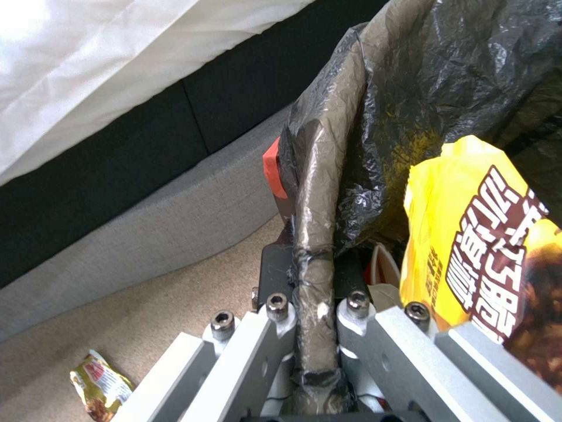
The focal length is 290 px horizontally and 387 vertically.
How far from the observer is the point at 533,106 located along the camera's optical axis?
13.9cm

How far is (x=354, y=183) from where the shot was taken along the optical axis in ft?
0.421

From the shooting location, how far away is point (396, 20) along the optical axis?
126 mm

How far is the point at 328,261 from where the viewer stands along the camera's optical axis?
4.09 inches

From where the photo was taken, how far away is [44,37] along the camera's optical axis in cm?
25.7

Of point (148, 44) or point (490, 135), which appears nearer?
point (490, 135)

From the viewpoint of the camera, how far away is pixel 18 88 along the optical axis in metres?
0.273

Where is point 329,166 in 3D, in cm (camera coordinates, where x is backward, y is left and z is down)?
(-10.9, -1.9, -1.3)

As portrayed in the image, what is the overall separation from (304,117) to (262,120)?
1.267 ft

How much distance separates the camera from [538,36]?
126mm

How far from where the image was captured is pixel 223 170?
1.540ft

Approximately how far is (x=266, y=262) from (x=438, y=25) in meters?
0.114

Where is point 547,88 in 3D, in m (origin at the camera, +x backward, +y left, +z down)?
(-0.134, -0.127, -0.044)

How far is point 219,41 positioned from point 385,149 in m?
0.273

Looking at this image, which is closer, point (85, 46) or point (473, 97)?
point (473, 97)

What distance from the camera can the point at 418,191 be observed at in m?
0.125

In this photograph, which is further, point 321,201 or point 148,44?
point 148,44

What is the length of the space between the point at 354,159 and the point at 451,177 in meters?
0.039

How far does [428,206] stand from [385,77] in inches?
1.83

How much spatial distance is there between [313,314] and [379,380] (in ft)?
0.082

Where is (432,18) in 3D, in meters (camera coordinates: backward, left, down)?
(-0.130, -0.071, -0.068)
